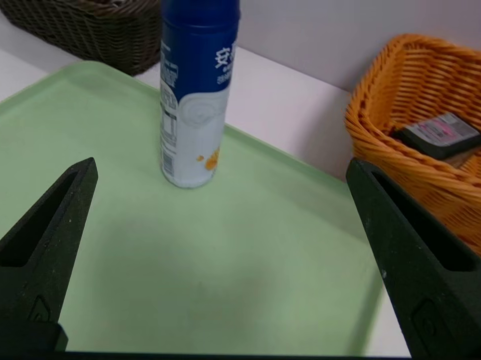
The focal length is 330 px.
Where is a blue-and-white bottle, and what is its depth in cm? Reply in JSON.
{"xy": [195, 94], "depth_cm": 21.1}
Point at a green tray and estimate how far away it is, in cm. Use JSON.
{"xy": [19, 164], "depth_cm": 29.7}
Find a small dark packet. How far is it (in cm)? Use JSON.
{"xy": [441, 134], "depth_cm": 27.5}
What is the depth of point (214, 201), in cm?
28.7
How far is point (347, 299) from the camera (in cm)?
23.9
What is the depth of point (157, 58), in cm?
40.7
